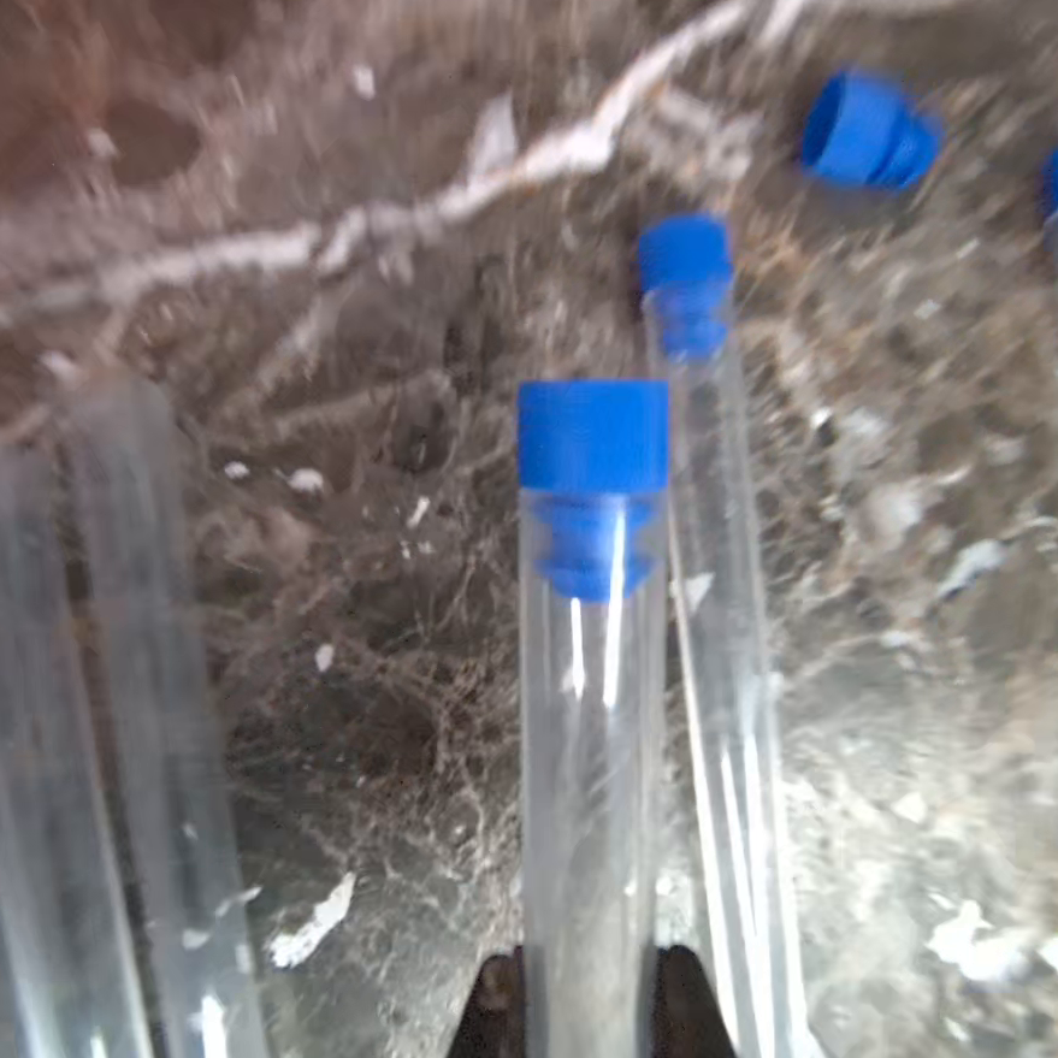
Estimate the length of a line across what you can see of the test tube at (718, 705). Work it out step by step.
Physical size ~ 1.6 cm
Endpoints: (686, 709), (773, 701)
Apparent size = sqrt((773 - 686)**2 + (709 - 701)**2) = 87 px
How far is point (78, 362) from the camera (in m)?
0.140
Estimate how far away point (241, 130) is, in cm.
14.2
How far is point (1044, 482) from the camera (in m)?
0.153
